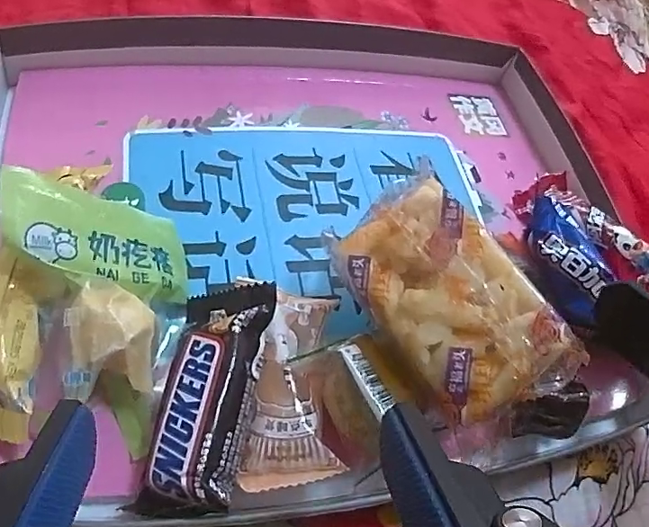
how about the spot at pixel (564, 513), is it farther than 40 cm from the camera Nope
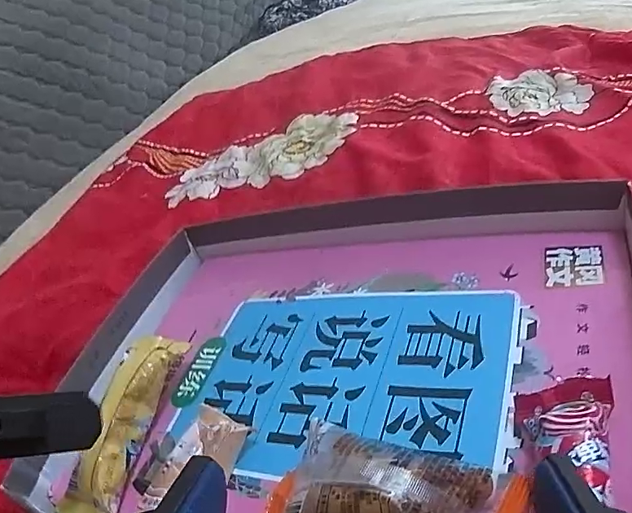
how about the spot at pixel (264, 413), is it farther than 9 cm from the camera Yep
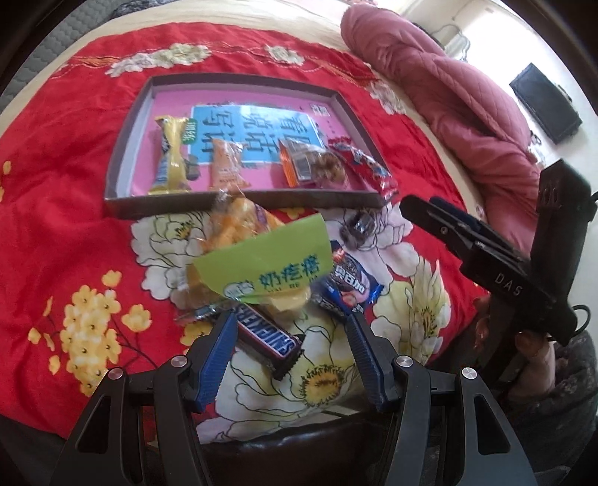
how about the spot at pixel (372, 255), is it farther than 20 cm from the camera Yep
